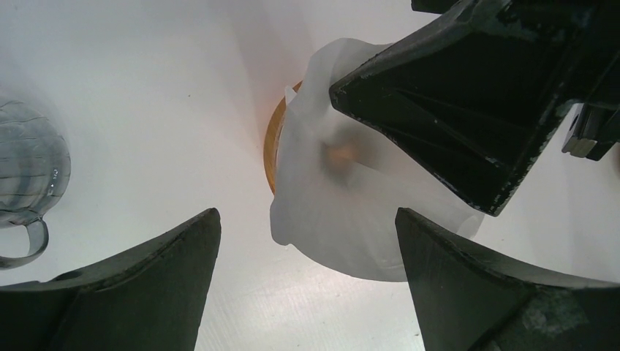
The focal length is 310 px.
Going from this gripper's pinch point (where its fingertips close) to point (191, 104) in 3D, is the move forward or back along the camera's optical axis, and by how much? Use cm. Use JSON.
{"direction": "forward", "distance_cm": 14.7}

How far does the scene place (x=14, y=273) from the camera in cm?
28.8

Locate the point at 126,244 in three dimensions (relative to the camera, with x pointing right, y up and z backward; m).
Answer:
(-0.180, -0.066, -0.303)

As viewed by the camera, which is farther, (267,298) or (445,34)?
(267,298)

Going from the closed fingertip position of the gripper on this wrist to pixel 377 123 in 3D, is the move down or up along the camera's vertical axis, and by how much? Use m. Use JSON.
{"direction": "up", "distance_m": 0.039}

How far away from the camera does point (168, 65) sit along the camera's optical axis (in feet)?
0.947

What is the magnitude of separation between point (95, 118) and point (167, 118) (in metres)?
0.063

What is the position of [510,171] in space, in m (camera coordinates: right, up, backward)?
(0.057, 0.001, -0.090)

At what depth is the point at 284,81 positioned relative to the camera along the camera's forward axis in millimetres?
309

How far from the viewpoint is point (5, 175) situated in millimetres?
222

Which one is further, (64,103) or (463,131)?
(64,103)

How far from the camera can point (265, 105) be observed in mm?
309

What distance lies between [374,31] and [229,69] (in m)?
0.151

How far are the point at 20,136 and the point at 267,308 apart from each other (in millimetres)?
265

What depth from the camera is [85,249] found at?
297 millimetres

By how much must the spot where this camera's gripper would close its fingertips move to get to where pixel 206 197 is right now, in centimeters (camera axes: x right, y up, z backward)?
(-10.2, -0.3, -16.1)

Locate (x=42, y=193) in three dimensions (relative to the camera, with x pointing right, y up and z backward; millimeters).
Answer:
(-222, -14, -256)

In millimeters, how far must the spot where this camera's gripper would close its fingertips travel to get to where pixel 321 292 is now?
225

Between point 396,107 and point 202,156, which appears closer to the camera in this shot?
point 396,107

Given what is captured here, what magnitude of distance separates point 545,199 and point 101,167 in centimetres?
49.4

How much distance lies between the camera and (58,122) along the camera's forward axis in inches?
10.98

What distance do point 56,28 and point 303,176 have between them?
28.8 cm

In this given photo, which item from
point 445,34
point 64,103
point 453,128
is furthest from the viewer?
point 64,103

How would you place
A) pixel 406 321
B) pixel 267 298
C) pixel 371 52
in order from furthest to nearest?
1. pixel 406 321
2. pixel 267 298
3. pixel 371 52

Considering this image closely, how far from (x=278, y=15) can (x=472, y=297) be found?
11.69 inches

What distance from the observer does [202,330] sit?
12.88 inches

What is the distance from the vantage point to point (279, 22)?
0.988 ft
